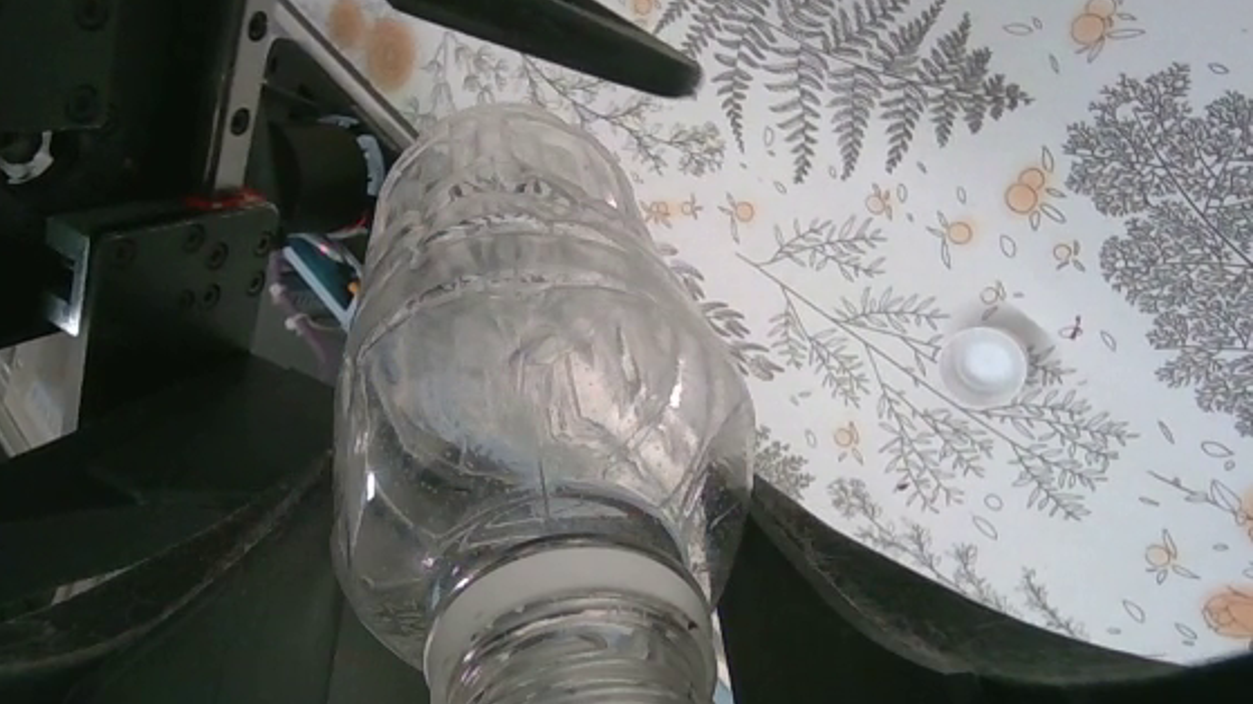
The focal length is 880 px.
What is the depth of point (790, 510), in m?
0.12
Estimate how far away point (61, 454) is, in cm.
15.6
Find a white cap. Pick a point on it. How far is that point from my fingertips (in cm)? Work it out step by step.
Where the fingertips would meet: at (529, 473), depth ≈ 14.9 cm
White cap: at (980, 362), depth ≈ 34.0 cm
Forward = object depth − fingertip depth = 34.0 − 14.9 = 19.1 cm
Right of the fingertips ≈ 17.3 cm
Down from the fingertips ≈ -1.8 cm
Total distance = √(forward² + right² + down²) = √(19.1² + 17.3² + (-1.8)²) = 25.8 cm
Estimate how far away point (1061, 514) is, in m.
0.33
